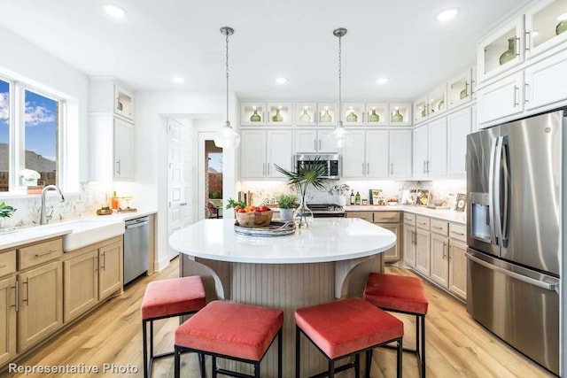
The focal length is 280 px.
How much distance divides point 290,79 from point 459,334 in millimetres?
3352

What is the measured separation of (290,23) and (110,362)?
3.03m

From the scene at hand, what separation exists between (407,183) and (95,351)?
189 inches

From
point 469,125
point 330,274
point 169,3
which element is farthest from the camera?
point 469,125

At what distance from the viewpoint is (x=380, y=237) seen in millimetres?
1835

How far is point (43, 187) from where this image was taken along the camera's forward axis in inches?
121

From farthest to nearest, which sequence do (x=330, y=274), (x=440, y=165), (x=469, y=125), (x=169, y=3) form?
(x=440, y=165), (x=469, y=125), (x=169, y=3), (x=330, y=274)

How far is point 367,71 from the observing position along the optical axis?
3525 millimetres

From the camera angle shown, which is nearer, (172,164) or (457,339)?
(457,339)

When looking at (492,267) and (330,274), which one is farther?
(492,267)

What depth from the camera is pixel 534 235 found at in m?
2.01

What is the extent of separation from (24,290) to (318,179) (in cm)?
229

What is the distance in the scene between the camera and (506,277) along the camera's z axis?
88.2 inches

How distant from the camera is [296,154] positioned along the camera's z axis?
4711 mm

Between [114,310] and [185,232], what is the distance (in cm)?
163

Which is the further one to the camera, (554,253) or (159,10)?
(159,10)

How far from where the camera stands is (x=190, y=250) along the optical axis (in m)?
1.50

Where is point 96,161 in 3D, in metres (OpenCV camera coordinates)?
(-2.46, -0.36, 3.73)

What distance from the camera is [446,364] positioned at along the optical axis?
205 cm

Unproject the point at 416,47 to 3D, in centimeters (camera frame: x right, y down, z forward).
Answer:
(137, -145, 291)

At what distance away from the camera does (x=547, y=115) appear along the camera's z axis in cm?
193

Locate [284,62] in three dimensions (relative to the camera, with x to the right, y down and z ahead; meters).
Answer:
(0.02, -1.45, 3.26)

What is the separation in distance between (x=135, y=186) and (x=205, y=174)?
80.0 inches
